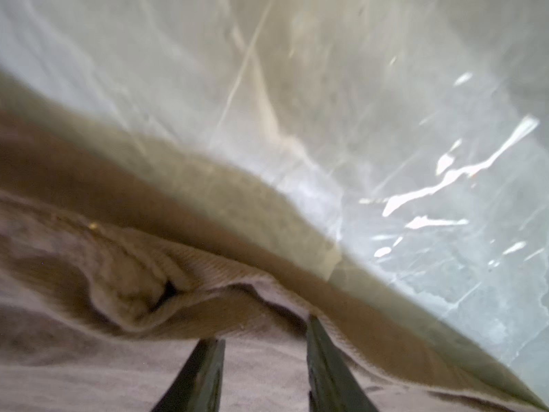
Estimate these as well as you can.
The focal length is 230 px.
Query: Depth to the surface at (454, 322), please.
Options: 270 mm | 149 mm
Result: 149 mm
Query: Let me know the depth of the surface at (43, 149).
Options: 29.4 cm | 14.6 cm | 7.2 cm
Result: 7.2 cm
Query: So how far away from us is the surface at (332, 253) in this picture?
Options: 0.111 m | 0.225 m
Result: 0.111 m
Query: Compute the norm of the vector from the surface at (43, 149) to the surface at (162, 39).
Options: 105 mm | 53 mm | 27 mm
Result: 53 mm
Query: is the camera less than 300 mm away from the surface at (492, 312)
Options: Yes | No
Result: Yes
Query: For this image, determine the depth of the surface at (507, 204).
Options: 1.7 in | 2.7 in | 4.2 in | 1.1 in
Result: 4.2 in
